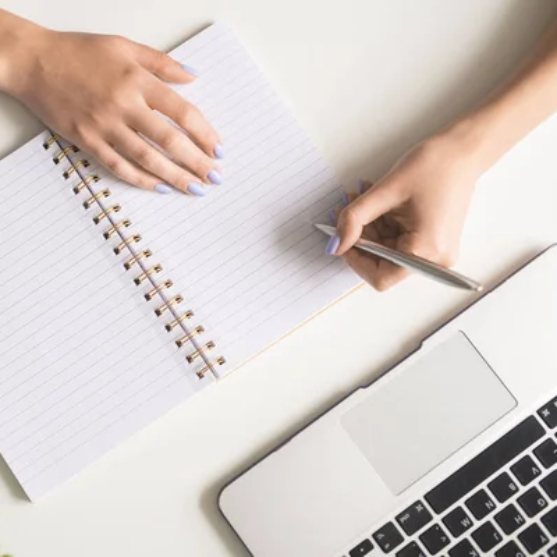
### How wide does the silver pen @ 411,262 measure?
~0.4 inches

### Calculate the distance from the spiral binding @ 137,259 to the silver pen @ 411,262.
~7.3 inches

### Report the longest visible dimension of the laptop key @ 485,464.
~3.6 inches

### Let me know the length of the spiral binding @ 137,259.
~8.0 inches

### What distance is the silver pen @ 411,262 from the camera at?
~30.1 inches

